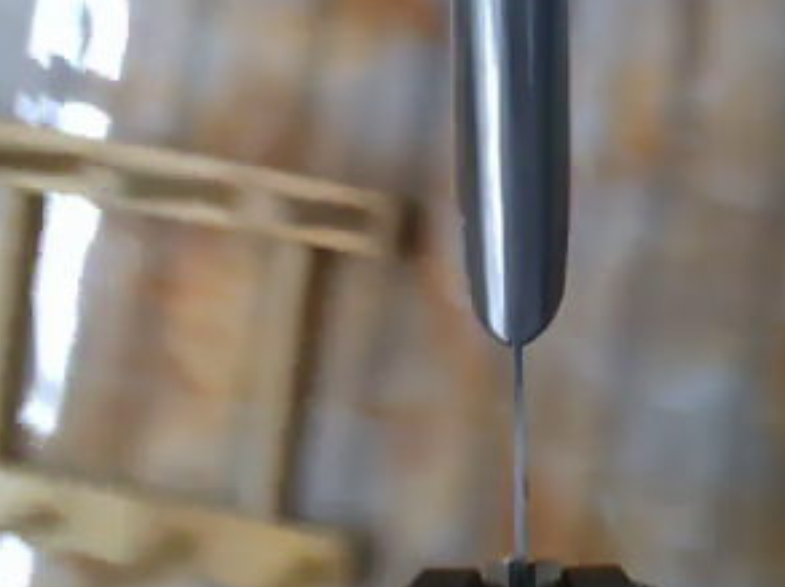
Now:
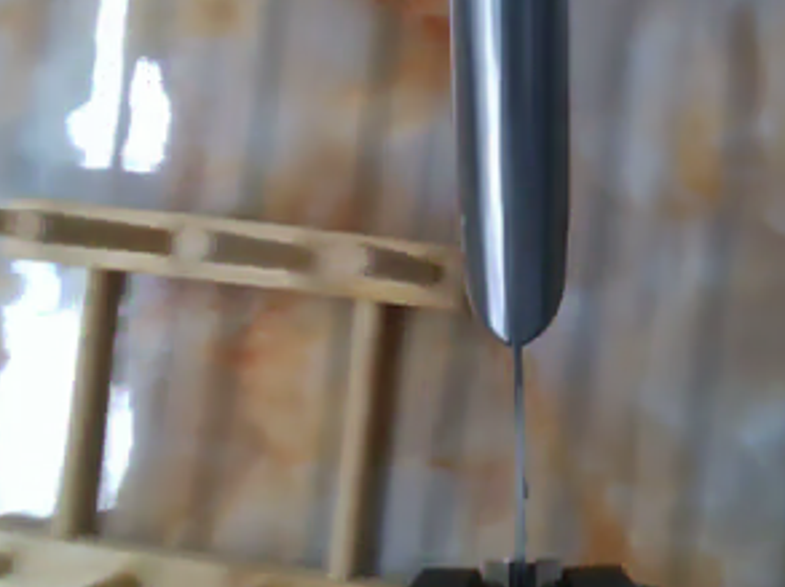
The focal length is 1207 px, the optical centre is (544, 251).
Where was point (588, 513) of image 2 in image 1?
[507, 467]
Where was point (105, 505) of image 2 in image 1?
[23, 431]
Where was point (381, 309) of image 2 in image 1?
[312, 253]
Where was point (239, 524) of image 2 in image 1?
[158, 457]
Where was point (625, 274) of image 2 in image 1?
hidden
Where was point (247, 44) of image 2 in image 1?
out of view
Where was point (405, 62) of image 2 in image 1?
out of view
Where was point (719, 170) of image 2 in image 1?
[662, 132]
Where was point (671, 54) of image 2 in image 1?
[622, 11]
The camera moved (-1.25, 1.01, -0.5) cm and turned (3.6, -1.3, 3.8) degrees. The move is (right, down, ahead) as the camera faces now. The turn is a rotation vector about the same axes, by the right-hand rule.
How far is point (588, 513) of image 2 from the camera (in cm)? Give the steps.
Match in image 1: (507, 467)
Lens distortion: small
With the camera's turn undone = (507, 467) rotated by (-3.6, 1.3, -3.8) degrees = (551, 547)
Parallax in x = 551 - 588 = -37 px
Pixels from centre = 551 - 544 = 7 px
Depth = (focal length * move right - pixels from centre * move ahead) / parallax = (1207 * (-1.25) - 7 * (-0.5)) / (-37) = (-1508.75 - (-3.5)) / (-37) = -1505.25 / (-37) = 40.7 cm
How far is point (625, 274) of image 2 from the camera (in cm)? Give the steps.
Match in image 1: hidden, so can't triangulate
Estimated depth ≈ 40.1 cm
